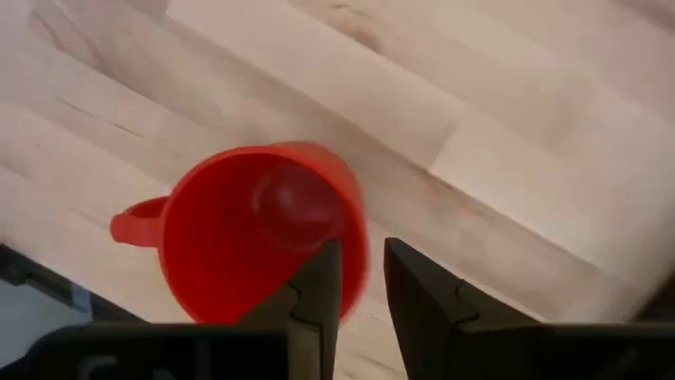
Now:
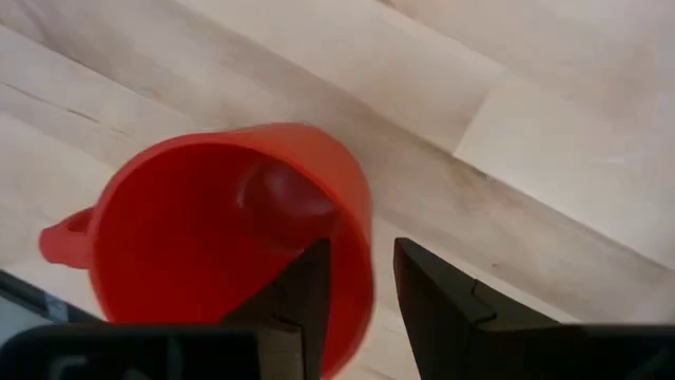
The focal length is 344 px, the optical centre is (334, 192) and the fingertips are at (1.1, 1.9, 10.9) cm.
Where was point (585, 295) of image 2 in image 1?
[535, 289]
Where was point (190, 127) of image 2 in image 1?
[213, 140]
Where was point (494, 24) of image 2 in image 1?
[459, 71]
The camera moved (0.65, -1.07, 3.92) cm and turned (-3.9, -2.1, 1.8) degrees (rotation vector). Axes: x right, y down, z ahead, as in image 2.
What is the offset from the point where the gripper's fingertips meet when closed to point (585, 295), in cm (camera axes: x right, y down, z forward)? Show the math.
In image 1: (535, 289)
Lens distortion: small
Corrected for the turn = (535, 289) rotated by (3.9, 2.1, -1.8) degrees = (551, 259)
Disparity in y = 259 − 295 = -36 px
Pixels from centre = 259 − 192 = 67 px
Depth = (focal length × move down − pixels from centre × move ahead) ÷ disparity = (344 × (-1.07) − 67 × 3.92) ÷ (-36) = (-368.08 − 262.64) ÷ (-36) = -630.72 ÷ (-36) = 17.5 cm
Right of the camera ≈ 13.0 cm
Down from the camera ≈ 5.3 cm
From the fingertips = (right, down, depth) − fingertips = (13.0, 5.3, 17.5) − (1.1, 1.9, 10.9) = (11.9, 3.4, 6.6) cm
Between the fingers? no
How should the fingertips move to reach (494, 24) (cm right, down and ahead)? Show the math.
In image 1: (459, 71)
Lens distortion: small
Corrected for the turn = (459, 71) rotated by (3.9, 2.1, -1.8) degrees = (473, 38)
Disparity in x = 473 − 494 = -21 px
Pixels from centre = 473 − 334 = 139 px
Depth = (focal length × move right − pixels from centre × move ahead) ÷ disparity = (344 × 0.65 − 139 × 3.92) ÷ (-21) = (223.6 − 544.88) ÷ (-21) = -321.28 ÷ (-21) = 15.3 cm
Right of the camera ≈ 7.2 cm
Down from the camera ≈ -7.6 cm
From the fingertips = (right, down, depth) − fingertips = (7.2, -7.6, 15.3) − (1.1, 1.9, 10.9) = (6.1, -9.5, 4.4) cm
Between the fingers? no
